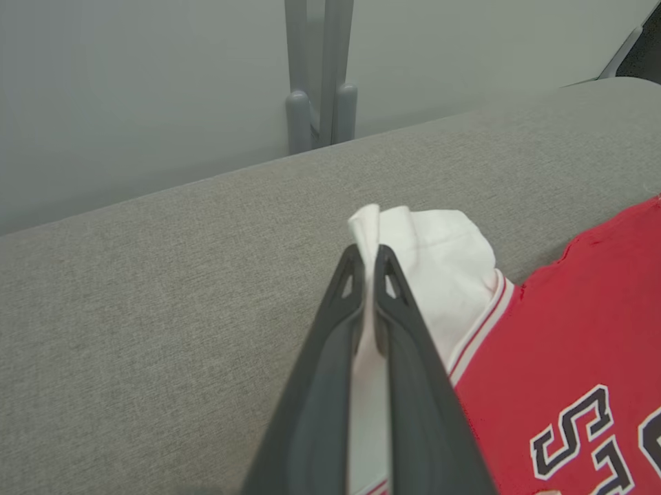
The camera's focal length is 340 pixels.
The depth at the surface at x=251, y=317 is 8.5 inches.
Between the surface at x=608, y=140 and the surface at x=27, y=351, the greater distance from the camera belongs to the surface at x=608, y=140.
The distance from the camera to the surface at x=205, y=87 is 18.5 inches.
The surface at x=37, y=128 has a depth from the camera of 16.5 inches.
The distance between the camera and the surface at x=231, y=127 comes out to 21.3 inches.
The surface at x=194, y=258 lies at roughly 9.5 inches from the camera.
